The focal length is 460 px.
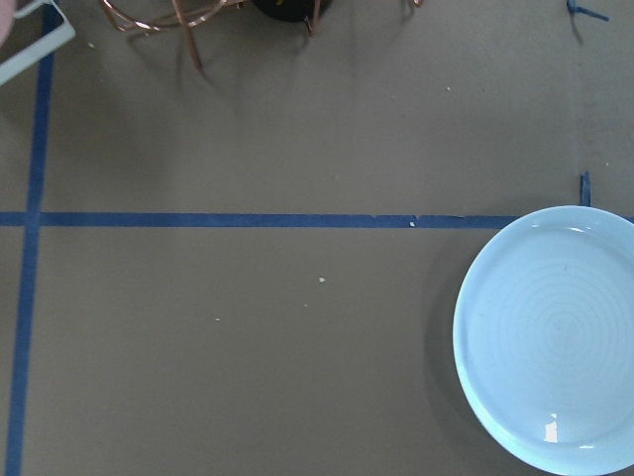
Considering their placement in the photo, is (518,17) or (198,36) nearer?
(198,36)

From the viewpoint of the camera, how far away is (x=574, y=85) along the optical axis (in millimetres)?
365

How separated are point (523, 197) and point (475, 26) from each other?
14.1 centimetres

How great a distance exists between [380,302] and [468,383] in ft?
0.269

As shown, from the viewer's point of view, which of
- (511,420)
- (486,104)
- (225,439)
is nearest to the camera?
(225,439)

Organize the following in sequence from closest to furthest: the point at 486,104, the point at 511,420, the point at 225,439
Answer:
the point at 225,439
the point at 511,420
the point at 486,104

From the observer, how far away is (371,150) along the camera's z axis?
0.341 metres

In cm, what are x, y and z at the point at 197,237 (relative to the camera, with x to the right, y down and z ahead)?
(-8.3, -0.2, 32.0)

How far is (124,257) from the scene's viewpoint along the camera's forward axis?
1.026 ft

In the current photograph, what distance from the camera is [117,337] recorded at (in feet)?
1.005

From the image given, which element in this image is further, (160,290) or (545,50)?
(545,50)

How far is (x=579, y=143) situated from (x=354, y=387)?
256mm

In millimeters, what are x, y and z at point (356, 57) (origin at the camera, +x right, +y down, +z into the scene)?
(29, -139, 348)

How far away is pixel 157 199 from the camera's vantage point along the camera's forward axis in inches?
12.58

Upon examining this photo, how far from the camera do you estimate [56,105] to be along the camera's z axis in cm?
32.0

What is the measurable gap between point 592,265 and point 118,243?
0.342 m

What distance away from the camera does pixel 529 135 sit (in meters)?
0.356

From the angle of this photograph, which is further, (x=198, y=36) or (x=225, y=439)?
(x=198, y=36)

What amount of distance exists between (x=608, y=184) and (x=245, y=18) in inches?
12.07

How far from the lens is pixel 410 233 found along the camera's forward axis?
0.337m

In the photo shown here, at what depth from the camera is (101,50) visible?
0.328m

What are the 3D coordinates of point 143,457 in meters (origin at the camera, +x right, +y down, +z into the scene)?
(-0.113, 0.141, 0.299)
